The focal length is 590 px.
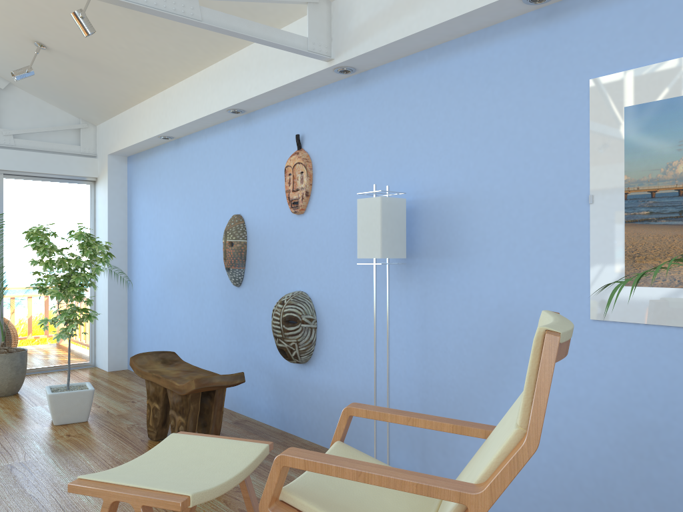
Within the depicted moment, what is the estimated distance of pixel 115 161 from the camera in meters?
6.04

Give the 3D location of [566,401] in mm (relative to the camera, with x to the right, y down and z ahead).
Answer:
(910, 589, 2391)

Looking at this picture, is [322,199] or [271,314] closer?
[322,199]

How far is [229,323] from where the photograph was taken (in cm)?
450

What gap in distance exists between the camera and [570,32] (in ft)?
7.80

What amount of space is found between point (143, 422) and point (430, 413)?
223cm

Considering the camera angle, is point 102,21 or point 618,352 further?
point 102,21

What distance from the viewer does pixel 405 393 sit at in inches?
121

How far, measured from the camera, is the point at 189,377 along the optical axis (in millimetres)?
3509

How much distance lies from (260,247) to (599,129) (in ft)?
8.14

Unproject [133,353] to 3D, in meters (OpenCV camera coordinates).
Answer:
(-2.10, 0.98, 5.99)

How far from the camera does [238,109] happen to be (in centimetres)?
416

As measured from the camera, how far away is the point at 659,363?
2.12 metres

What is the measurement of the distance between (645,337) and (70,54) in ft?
15.2

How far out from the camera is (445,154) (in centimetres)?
288

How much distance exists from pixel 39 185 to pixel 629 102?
18.4 feet

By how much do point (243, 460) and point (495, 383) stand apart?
1164mm

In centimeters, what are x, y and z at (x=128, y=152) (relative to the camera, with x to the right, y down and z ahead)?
(-211, -103, 586)

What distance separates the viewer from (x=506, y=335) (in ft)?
8.56

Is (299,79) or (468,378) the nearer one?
(468,378)

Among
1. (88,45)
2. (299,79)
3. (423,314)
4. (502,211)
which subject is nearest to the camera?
(502,211)

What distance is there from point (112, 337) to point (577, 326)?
494cm

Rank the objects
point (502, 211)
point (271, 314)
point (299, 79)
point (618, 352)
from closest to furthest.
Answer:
point (618, 352), point (502, 211), point (299, 79), point (271, 314)
